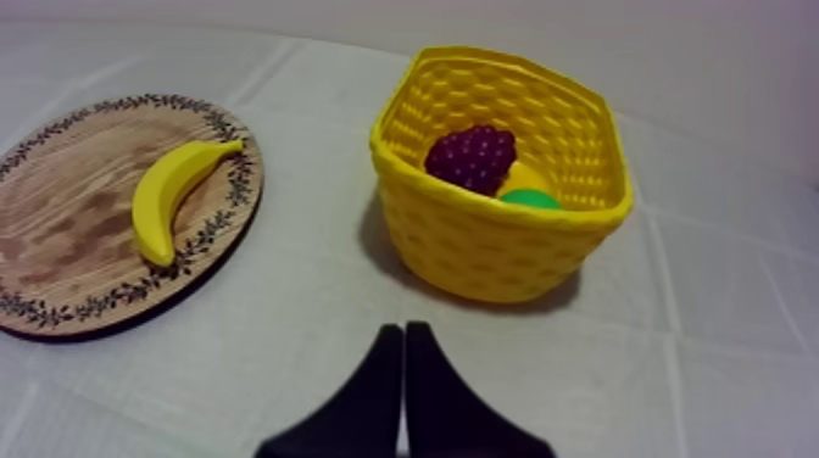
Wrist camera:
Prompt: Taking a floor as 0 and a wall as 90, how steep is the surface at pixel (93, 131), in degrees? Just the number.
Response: 11

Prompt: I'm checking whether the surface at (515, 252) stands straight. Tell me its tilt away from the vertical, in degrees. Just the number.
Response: 7

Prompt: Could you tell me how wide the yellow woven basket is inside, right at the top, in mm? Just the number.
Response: 217

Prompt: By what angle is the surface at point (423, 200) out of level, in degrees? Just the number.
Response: 80

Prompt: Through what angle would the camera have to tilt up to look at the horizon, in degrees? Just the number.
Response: 45

